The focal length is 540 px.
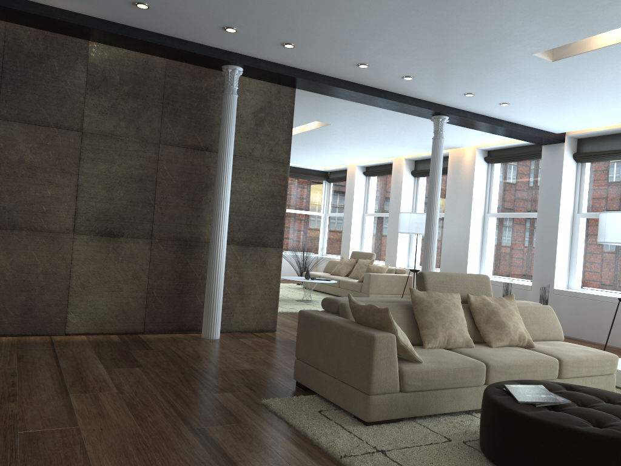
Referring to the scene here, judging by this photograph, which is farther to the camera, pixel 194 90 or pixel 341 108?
pixel 341 108

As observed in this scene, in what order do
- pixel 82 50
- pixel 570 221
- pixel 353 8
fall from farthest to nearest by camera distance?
pixel 570 221 → pixel 82 50 → pixel 353 8

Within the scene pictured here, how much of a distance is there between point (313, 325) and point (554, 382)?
1633mm

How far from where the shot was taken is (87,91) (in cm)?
529

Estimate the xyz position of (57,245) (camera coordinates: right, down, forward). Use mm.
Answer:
(-2446, 120, 5207)

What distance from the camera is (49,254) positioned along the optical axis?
5.18m

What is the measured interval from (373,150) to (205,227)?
571 cm

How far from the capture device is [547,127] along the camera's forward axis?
7.72m

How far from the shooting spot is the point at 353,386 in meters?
3.43

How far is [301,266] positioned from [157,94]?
7.71 metres

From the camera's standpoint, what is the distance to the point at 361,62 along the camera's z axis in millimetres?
5571

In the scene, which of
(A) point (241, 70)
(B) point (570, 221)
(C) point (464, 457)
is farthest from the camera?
(B) point (570, 221)

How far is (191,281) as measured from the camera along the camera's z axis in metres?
5.86

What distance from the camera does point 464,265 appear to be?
9764mm

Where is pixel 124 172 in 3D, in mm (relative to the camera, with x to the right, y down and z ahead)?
(-1901, -621, 5483)

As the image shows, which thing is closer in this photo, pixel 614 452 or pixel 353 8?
pixel 614 452

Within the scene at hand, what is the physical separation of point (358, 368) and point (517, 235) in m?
6.68

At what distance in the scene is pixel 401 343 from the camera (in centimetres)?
345

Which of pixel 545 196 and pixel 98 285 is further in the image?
pixel 545 196

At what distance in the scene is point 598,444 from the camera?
2462 millimetres

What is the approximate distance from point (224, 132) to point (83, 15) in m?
1.67

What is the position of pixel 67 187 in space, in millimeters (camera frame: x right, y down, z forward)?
(-2370, -440, 5234)

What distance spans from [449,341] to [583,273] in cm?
503
